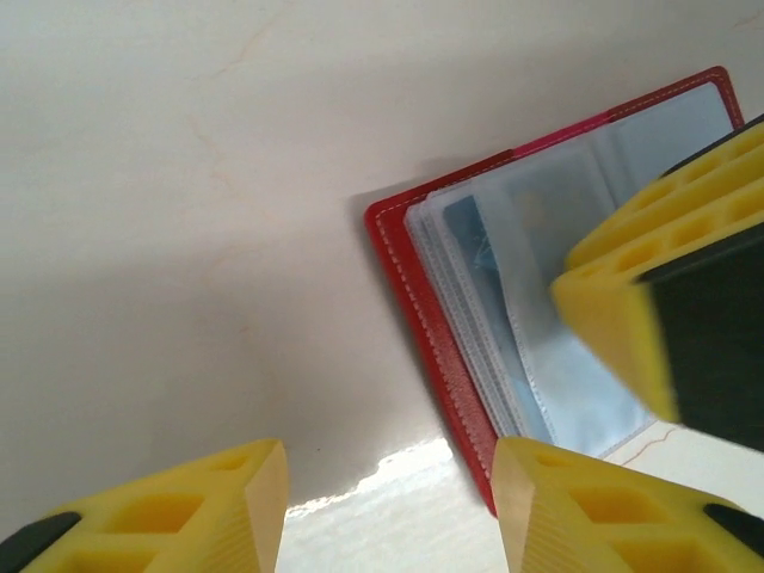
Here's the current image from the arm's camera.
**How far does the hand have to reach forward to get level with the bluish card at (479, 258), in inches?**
It's 2.5 inches.

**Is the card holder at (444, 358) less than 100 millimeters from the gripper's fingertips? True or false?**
True.

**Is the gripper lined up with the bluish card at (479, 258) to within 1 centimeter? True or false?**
False.

